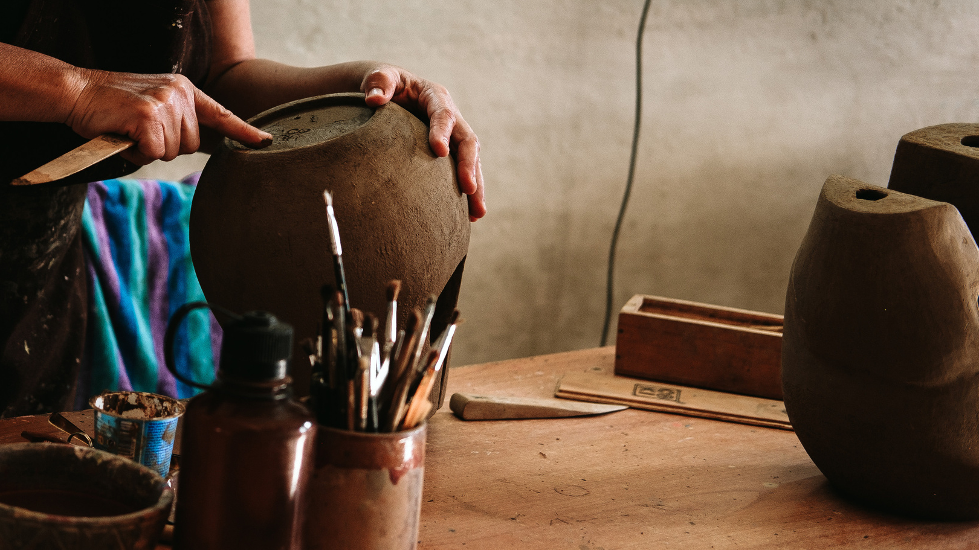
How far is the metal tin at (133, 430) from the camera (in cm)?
149.0
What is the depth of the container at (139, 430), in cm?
149.0
